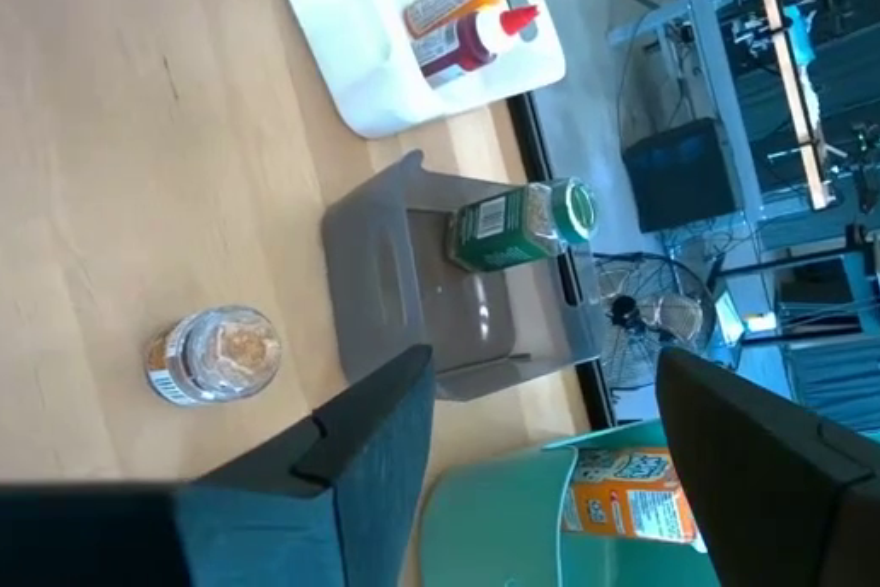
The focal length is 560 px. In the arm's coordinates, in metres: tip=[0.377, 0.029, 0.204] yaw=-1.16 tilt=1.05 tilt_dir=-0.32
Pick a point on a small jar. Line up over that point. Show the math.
Small jar: at (214, 357)
Where the gripper would land: (141, 424)
Offset right in the image ≈ 0.004 m
Offset up in the image ≈ 0.023 m
Image right, in the arm's axes = (cos(yaw), sin(yaw)) = (cos(-1.16), sin(-1.16)) = (0.399, -0.917)
Image up, in the arm's axes = (-sin(yaw), cos(yaw)) = (0.917, 0.399)
Move = offset right × image right + offset up × image up = 0.004 × (0.399, -0.917) + 0.023 × (0.917, 0.399) = (0.023, 0.006) m
New position = tip + move = (0.377, 0.029) + (0.023, 0.006) = (0.400, 0.035) m
Distance to move = √(0.023² + 0.006²) = 0.024 m
Lined up before moving (within 0.02 m)? 0.024 ≥ 0.02, so no
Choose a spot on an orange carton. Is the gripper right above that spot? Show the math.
Orange carton: at (626, 502)
Where the gripper would land: (141, 424)
Offset right in the image ≈ 0.306 m
Offset up in the image ≈ -0.039 m
Image right, in the arm's axes = (cos(yaw), sin(yaw)) = (cos(-1.16), sin(-1.16)) = (0.399, -0.917)
Image up, in the arm's axes = (-sin(yaw), cos(yaw)) = (0.917, 0.399)
Move = offset right × image right + offset up × image up = 0.306 × (0.399, -0.917) + (-0.039) × (0.917, 0.399) = (0.086, -0.296) m
New position = tip + move = (0.377, 0.029) + (0.086, -0.296) = (0.463, -0.267) m
Distance to move = √(0.086² + (-0.296)²) = 0.308 m
Lined up (within 0.02 m)? 0.308 ≥ 0.02, so no
